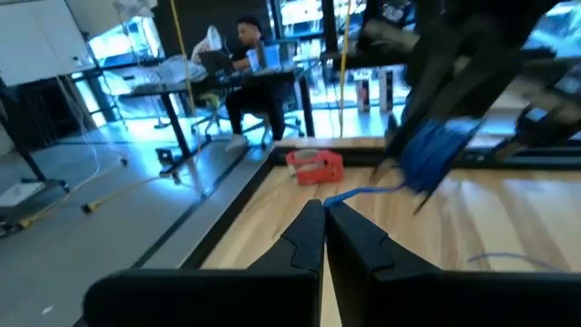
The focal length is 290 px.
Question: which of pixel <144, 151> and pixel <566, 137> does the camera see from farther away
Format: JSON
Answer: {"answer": "pixel <144, 151>"}

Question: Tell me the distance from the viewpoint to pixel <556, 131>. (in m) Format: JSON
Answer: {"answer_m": 0.22}

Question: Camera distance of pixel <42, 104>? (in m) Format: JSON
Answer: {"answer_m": 3.88}

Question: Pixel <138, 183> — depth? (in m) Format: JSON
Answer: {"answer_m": 2.82}

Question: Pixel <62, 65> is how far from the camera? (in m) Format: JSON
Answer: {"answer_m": 3.76}

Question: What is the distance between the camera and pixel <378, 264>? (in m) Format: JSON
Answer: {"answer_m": 0.06}

